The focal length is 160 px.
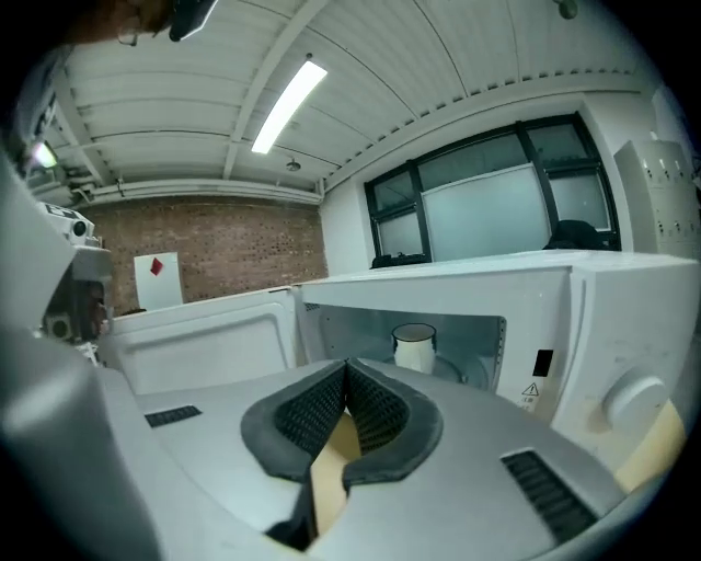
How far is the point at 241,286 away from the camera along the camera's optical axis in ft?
7.922

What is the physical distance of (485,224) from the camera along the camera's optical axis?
1.792 m

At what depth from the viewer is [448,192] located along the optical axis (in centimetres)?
205.5

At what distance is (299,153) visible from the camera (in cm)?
219.7

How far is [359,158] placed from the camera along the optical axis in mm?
2469

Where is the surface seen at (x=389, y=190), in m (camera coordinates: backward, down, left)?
(-2.765, -1.604, -0.746)

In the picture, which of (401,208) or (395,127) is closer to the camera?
(395,127)

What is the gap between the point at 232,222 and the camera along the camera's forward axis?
233.8 centimetres

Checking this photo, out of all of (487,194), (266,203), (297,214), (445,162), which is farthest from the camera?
(297,214)

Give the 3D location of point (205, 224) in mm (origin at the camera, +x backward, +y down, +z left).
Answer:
(-2042, -843, 2213)

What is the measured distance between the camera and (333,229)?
10.907 ft

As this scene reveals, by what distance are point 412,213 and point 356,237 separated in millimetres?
1051

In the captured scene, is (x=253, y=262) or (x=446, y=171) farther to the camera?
(x=253, y=262)

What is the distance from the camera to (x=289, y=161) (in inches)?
91.26

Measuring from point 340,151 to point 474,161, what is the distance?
205.9 centimetres

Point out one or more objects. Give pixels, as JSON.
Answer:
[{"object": "white microwave", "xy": [613, 319]}, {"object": "white cup", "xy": [414, 346]}]

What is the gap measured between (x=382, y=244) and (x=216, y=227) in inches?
112.17

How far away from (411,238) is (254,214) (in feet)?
8.920
